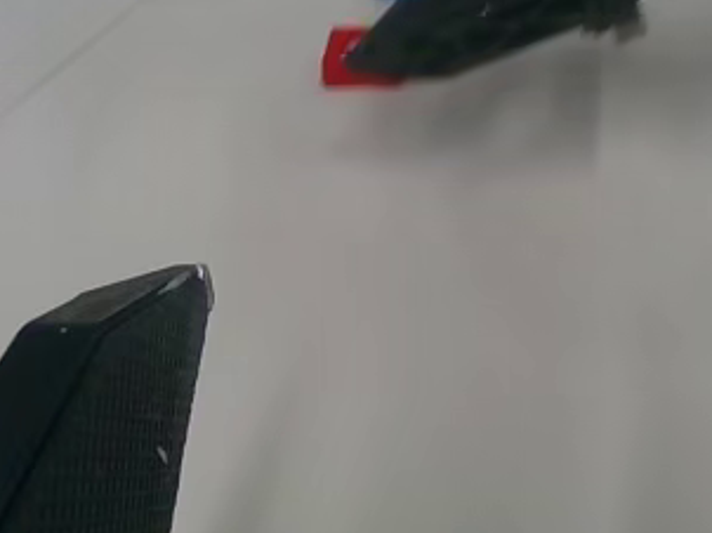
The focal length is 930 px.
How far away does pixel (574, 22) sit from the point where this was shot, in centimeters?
27 cm

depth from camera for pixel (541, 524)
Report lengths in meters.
0.20 m

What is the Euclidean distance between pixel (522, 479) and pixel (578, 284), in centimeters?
7 cm

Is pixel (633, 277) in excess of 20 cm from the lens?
yes

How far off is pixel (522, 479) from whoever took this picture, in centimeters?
21 cm

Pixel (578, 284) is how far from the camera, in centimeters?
26 cm

